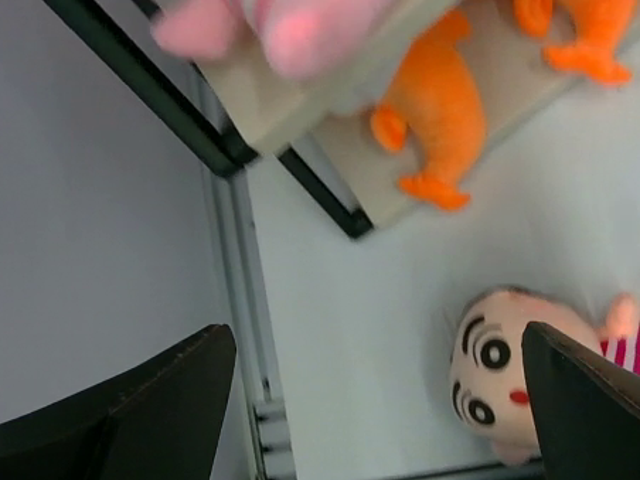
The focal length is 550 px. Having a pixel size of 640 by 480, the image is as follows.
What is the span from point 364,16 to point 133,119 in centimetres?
39.5

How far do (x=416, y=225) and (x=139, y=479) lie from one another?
41.6cm

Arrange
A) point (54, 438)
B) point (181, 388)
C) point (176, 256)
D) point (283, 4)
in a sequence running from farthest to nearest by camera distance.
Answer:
point (176, 256) > point (283, 4) > point (181, 388) > point (54, 438)

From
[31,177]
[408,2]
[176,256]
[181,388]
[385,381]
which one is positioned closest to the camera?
[181,388]

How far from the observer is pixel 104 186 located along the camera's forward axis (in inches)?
20.16

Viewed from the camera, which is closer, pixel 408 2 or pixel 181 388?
pixel 181 388

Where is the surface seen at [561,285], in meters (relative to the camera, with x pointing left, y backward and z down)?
(-0.195, -0.430, 0.037)

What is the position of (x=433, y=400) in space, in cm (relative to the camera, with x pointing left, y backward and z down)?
(-9.7, -45.8, 13.6)

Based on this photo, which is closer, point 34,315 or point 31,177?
point 34,315

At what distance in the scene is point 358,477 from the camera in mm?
473

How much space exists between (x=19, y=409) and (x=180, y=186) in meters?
0.296

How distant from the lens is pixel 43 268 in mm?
428

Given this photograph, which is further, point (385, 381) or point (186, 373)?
point (385, 381)

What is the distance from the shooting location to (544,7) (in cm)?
42.9

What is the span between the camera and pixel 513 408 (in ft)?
1.142

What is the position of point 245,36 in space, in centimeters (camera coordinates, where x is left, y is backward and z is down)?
(3.5, -27.5, -9.8)

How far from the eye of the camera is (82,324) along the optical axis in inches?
17.48

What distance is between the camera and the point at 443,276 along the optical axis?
1.549ft

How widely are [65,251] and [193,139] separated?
8.23 inches

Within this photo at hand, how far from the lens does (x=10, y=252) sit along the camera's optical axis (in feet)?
1.332

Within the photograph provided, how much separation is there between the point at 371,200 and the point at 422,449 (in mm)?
217

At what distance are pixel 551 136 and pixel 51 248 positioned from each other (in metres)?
0.410

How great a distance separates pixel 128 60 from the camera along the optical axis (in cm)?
28.4
